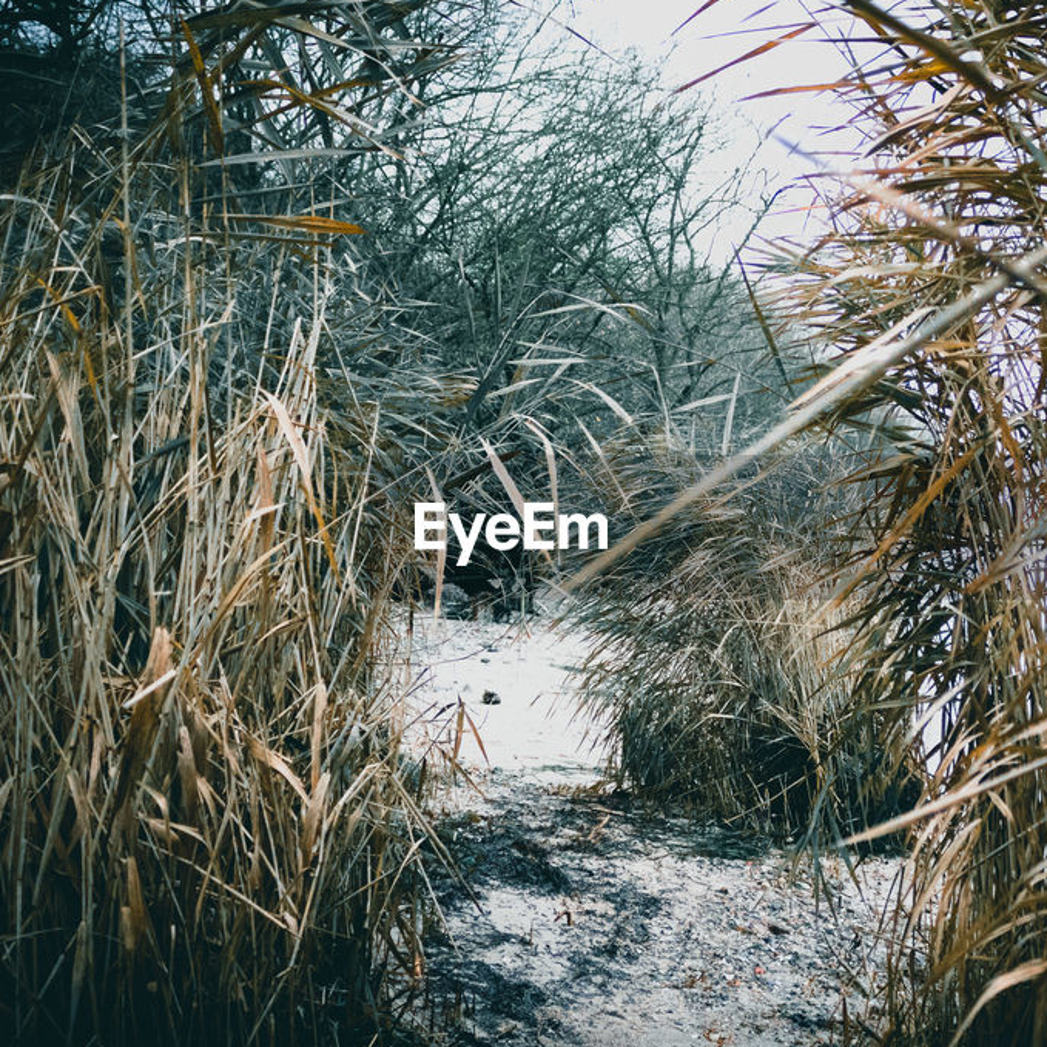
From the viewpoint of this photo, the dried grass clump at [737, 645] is 374 cm away.
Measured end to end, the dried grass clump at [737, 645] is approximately 125 cm.
